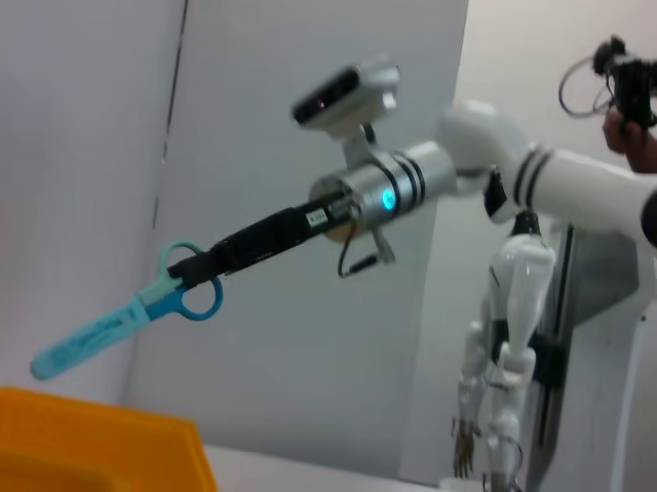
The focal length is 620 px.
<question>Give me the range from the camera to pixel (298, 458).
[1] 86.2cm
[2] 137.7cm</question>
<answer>1</answer>
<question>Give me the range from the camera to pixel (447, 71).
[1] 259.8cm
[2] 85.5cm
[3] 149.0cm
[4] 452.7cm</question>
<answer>2</answer>
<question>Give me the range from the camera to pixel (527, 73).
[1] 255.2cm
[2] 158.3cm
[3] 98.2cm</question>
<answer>1</answer>
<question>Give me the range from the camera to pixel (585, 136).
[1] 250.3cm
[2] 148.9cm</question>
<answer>1</answer>
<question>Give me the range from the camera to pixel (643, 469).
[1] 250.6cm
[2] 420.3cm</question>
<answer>1</answer>
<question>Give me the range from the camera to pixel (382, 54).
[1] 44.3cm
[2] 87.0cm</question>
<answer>2</answer>
